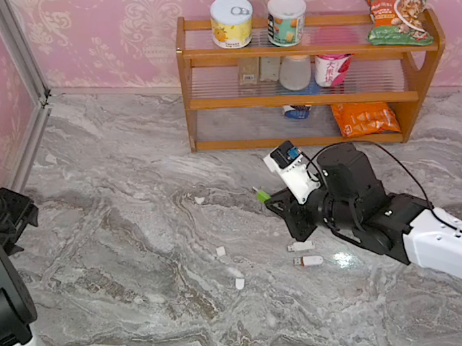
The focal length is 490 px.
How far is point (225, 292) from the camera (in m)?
0.906
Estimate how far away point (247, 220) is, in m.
0.998
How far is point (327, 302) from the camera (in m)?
0.895
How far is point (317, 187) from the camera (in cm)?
75.8
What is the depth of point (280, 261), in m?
0.941
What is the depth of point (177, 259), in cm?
94.6
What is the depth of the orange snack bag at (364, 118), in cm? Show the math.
Edge pixels: (335, 120), (393, 117)
Real span ≈ 13.1 cm
Span in the image = √((393 - 335)² + (120 - 117)²) = 58 px
Distance from the camera = focal length · real span / span in the image = 490 · 13.1 / 58 = 110.7 cm
